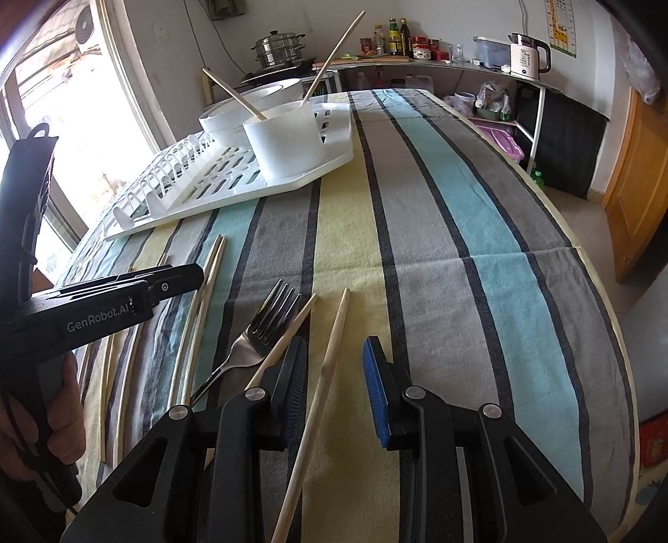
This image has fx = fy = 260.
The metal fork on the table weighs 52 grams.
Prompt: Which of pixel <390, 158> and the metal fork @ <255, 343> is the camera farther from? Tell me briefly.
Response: Depth comparison of pixel <390, 158> and the metal fork @ <255, 343>: the farther is pixel <390, 158>.

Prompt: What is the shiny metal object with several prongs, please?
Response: A fork

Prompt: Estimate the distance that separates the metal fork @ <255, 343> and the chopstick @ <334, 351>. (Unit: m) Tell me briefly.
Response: From the metal fork @ <255, 343> to the chopstick @ <334, 351> it is 0.046 metres.

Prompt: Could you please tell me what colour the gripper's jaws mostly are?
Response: The gripper's jaws are mostly black.

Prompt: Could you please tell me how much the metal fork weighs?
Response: The metal fork weighs 52 grams.

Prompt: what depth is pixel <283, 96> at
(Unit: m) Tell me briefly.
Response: The camera sees pixel <283, 96> at a depth of 0.252 metres.

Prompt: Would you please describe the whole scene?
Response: A gripper reaches over a table covered with a striped cloth, where a fork and several chopsticks are lying. A white dish rack with a white cup and a bowl stands further back on the table. Behind it are a counter with a kettle, a pot and bottles, a bright window on the left and a wooden door on the right.

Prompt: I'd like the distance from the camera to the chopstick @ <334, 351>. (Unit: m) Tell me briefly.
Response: The distance between the lens and the chopstick @ <334, 351> is 0.128 metres.

